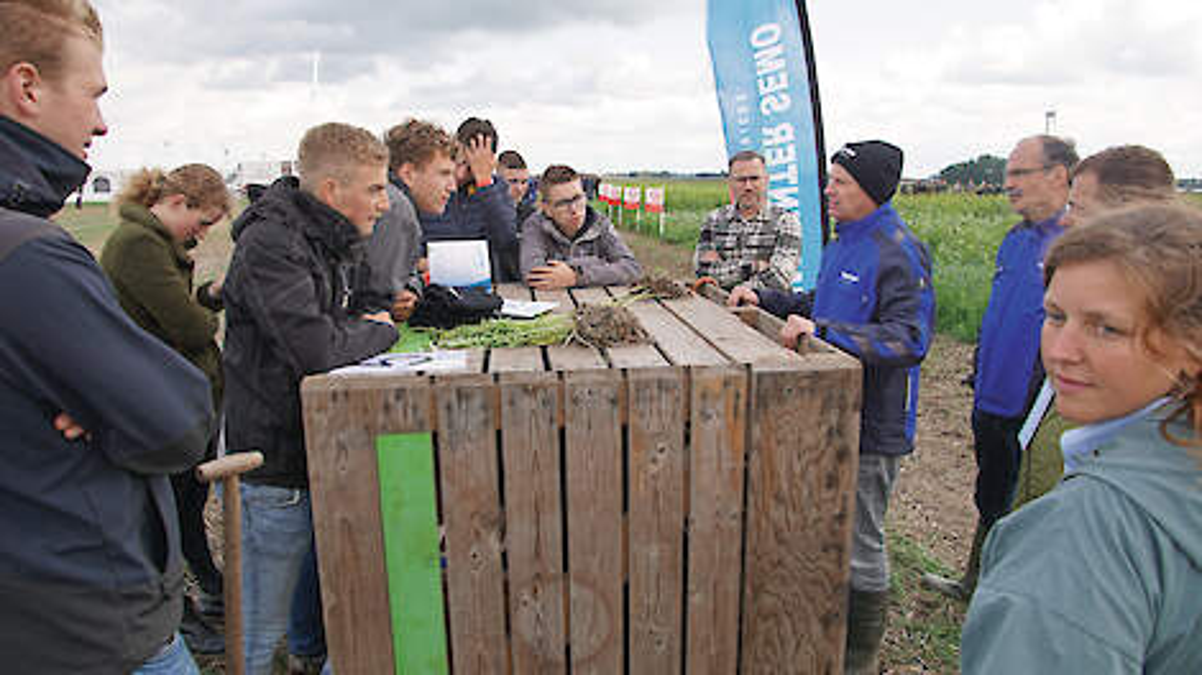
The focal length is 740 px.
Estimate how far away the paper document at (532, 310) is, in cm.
319.5
